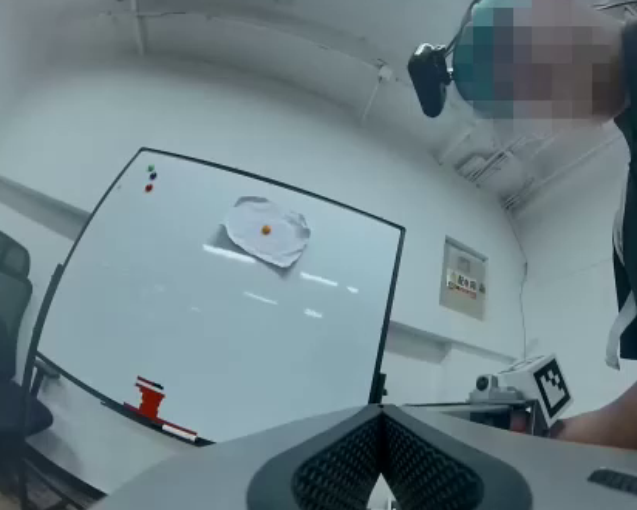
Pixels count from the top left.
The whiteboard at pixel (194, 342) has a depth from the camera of 64.6 centimetres.
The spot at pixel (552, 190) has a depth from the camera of 140.6 centimetres.
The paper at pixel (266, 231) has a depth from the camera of 80.9 centimetres.
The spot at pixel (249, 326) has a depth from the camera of 68.0 centimetres.
